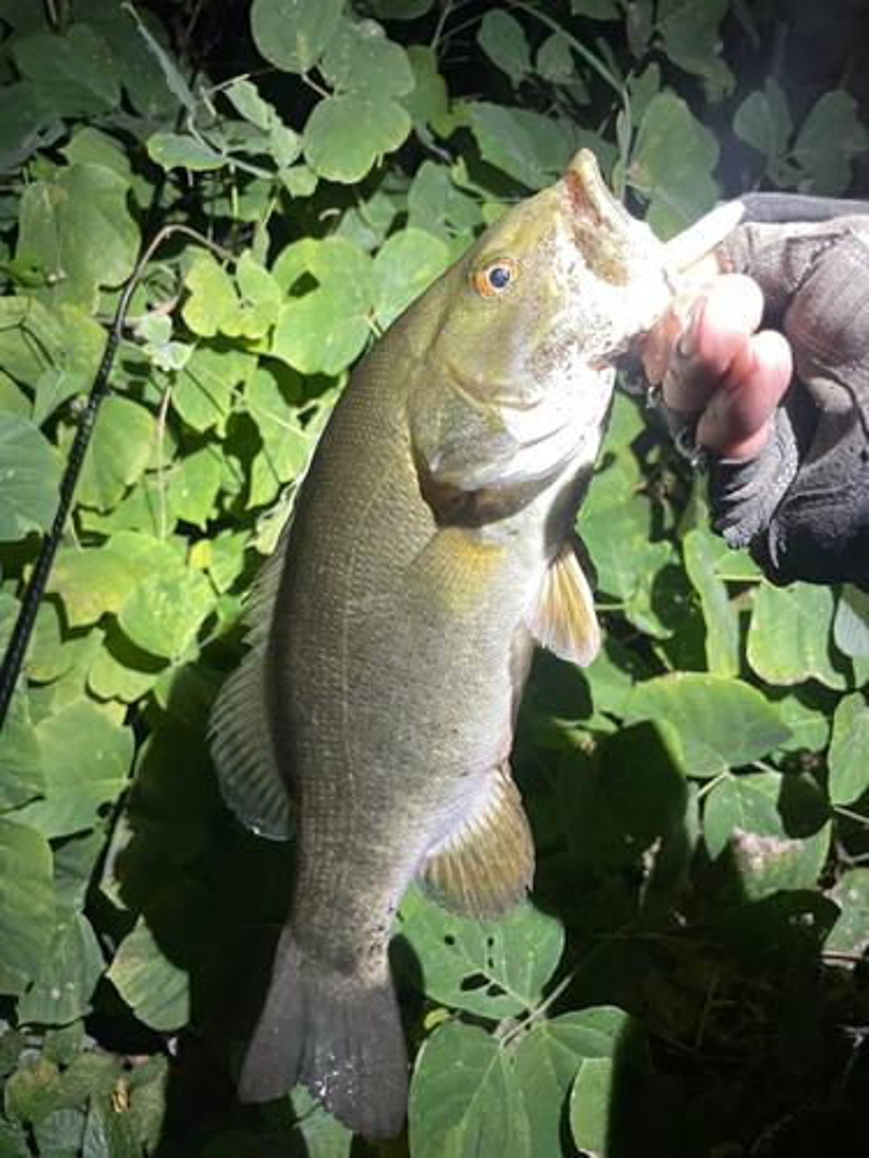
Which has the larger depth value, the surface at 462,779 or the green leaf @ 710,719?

The green leaf @ 710,719 sits farther back.

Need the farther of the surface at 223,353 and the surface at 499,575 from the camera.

My answer is the surface at 223,353.

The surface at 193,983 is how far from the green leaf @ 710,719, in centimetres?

Close to 27.8 cm.

